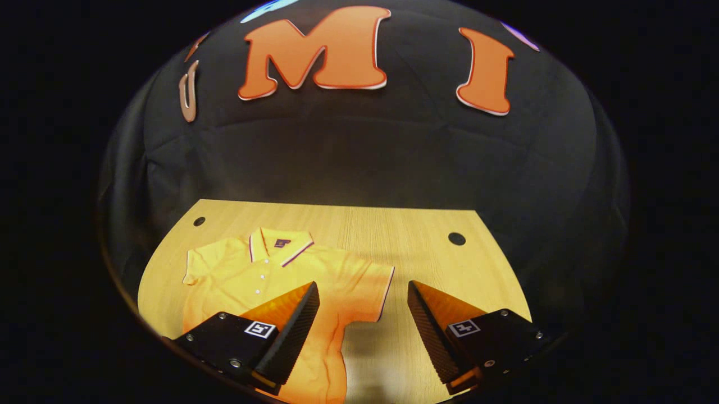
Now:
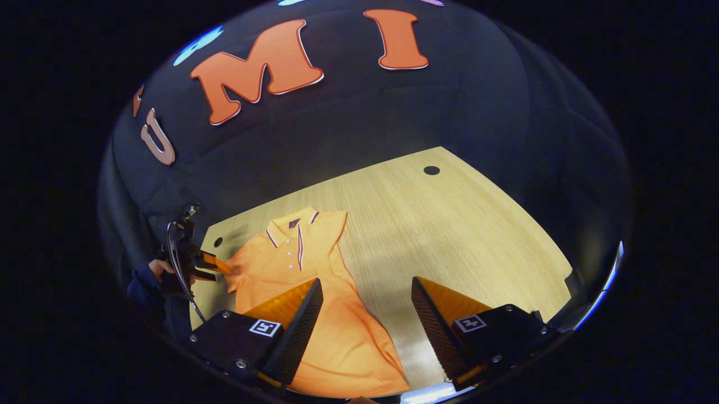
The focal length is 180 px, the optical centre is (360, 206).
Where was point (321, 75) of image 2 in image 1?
[383, 81]
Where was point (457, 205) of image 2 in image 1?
[467, 289]
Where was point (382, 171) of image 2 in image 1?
[403, 217]
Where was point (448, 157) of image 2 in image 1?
[479, 228]
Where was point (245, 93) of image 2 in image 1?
[287, 74]
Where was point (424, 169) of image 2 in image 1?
[450, 235]
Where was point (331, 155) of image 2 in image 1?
[355, 181]
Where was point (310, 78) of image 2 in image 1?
[368, 81]
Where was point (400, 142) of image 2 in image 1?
[437, 191]
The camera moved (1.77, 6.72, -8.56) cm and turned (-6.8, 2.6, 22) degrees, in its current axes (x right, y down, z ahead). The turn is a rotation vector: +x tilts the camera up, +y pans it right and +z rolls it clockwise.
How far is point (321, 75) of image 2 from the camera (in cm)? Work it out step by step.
Same point in image 1: (383, 81)
Lens distortion: too large to triangulate
Depth ~ 32.5 cm
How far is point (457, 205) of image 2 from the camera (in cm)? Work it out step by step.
Same point in image 1: (467, 289)
Lens distortion: too large to triangulate
Depth ~ 39.4 cm
